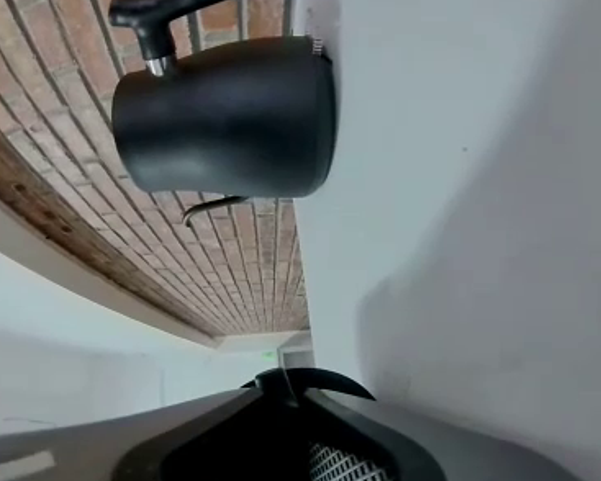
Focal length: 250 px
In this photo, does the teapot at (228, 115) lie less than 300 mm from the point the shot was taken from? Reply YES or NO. YES
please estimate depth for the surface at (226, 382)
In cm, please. Roughly 231.5 cm.
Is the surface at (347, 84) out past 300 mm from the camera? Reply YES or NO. NO
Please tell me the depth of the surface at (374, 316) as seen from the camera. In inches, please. Close to 4.7 in.
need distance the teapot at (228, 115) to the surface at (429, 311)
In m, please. Roughly 0.147 m in a straight line.
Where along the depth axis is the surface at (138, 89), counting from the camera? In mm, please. That's 134 mm.
